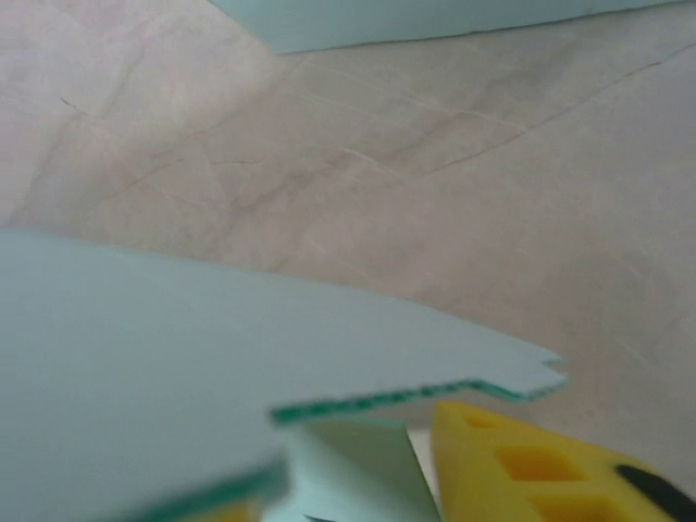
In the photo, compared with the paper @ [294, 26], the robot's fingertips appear lower.
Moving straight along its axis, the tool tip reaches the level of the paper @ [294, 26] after 0.096 metres.
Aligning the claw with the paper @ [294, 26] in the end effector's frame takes 0.018 metres left and 0.081 metres up.
